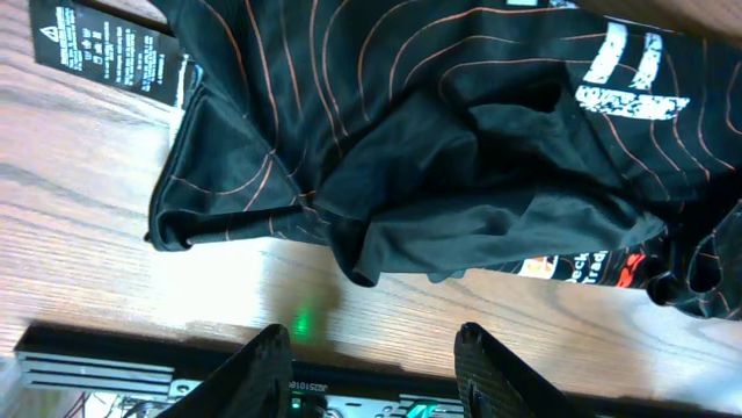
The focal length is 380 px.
Prompt: Compute the x-y correction (gripper frame, no approach) needed to point the gripper at the cloth located at (442, 137).
A) 3 cm right, 3 cm down
B) 3 cm left, 3 cm down
C) 3 cm left, 3 cm up
D) 3 cm right, 3 cm up
Response: D

Prompt: Would the cloth located at (442, 137) remain out ahead of the end effector after it moves 18 cm forward?
A) No
B) Yes
Response: A

